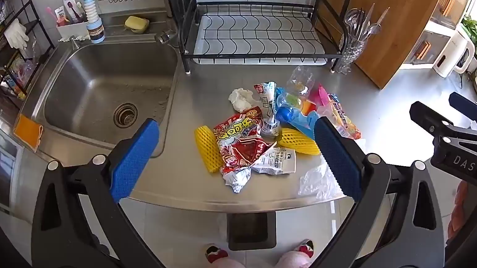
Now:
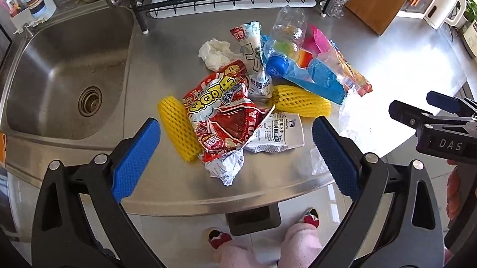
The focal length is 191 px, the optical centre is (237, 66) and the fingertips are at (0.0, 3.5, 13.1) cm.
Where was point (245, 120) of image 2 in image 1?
[255, 149]
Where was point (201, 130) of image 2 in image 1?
[224, 152]
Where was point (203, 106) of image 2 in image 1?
[228, 136]
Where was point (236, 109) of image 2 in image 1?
[250, 141]
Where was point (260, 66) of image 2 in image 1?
[271, 113]
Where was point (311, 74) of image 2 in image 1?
[308, 122]
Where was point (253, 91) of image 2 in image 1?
[265, 130]
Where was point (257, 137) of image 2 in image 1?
[262, 162]
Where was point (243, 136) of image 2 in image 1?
[252, 159]
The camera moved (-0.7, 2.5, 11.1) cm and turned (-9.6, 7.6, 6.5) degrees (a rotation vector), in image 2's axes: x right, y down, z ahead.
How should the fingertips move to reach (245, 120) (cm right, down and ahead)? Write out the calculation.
Match in image 1: (255, 149)
Lens distortion: small
Corrected for the turn = (255, 149) rotated by (9.6, -7.6, -6.5) degrees = (236, 112)
Disparity in x = 236 − 245 = -9 px, too small to triangulate
Depth by eye ≈ 20.8 cm
Right of the camera ≈ 0.8 cm
Down from the camera ≈ 6.2 cm
Offset = (right, down, depth) − fingertips = (0.8, 6.2, 20.8) − (0.0, 3.5, 13.1) = (0.8, 2.7, 7.7) cm
Would the fingertips close on that exact spot? no
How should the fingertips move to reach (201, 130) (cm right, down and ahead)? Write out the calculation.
Match in image 1: (224, 152)
Lens distortion: too large to triangulate
Depth by eye ≈ 20.9 cm
Right of the camera ≈ -4.3 cm
Down from the camera ≈ 7.5 cm
Offset = (right, down, depth) − fingertips = (-4.3, 7.5, 20.9) − (0.0, 3.5, 13.1) = (-4.3, 4.0, 7.8) cm
Would the fingertips close on that exact spot? no
